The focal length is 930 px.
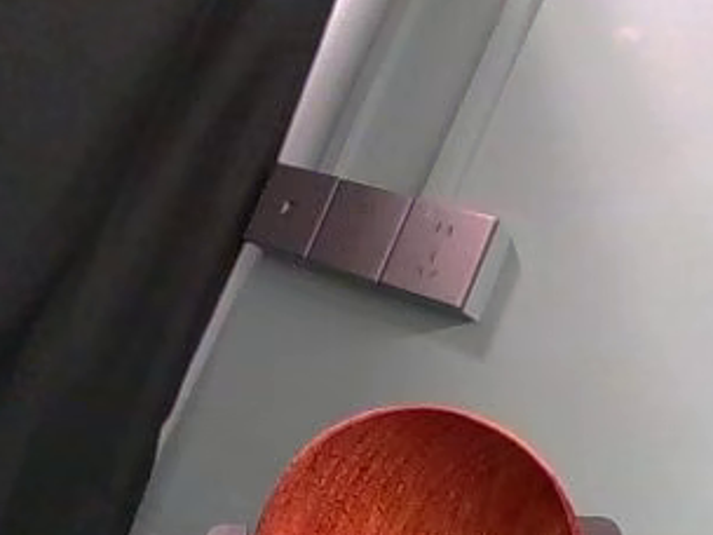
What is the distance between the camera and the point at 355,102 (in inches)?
36.65

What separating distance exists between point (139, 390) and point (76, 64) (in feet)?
1.030

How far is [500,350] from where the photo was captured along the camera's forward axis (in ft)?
2.510

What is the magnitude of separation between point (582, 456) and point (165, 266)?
0.425 metres

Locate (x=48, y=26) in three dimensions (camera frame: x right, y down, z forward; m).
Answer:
(-0.268, -0.209, 0.788)

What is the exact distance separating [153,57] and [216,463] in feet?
1.254

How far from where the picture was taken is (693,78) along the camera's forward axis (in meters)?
0.754

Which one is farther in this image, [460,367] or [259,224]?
[259,224]

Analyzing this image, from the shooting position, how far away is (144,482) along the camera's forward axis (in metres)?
0.913

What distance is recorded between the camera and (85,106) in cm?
82.0

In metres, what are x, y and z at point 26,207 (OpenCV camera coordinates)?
(-0.290, -0.053, 0.807)

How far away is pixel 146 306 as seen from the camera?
888 mm

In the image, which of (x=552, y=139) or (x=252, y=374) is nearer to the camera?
(x=552, y=139)

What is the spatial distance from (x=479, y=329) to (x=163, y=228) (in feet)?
1.045

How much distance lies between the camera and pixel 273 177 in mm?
913

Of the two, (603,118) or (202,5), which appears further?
(202,5)

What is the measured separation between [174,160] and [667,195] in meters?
0.447

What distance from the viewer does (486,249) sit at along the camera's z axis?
0.774m

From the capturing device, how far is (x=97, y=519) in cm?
90.1

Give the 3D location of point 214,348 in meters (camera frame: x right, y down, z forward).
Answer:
(-0.140, 0.079, 0.914)

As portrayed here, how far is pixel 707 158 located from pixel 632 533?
29.4 cm
